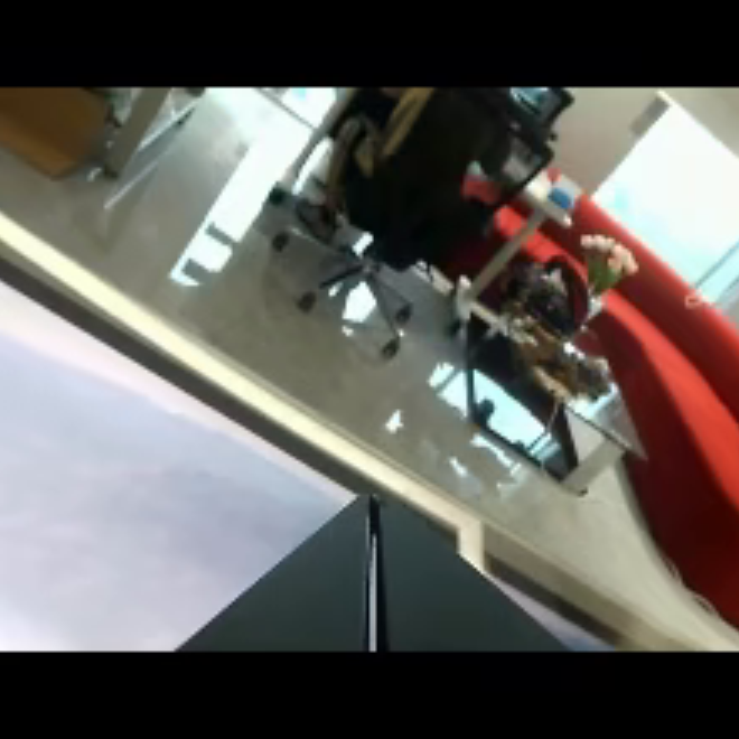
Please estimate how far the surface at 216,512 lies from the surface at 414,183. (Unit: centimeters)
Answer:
About 198 cm
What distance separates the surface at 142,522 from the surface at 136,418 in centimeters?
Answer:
About 14 cm
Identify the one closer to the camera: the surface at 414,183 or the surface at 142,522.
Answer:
The surface at 142,522
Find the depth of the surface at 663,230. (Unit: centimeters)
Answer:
About 454 cm
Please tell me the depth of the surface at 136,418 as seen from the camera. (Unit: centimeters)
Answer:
About 82 cm
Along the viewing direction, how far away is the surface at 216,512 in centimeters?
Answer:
About 79 cm
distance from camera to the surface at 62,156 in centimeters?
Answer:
About 286 cm
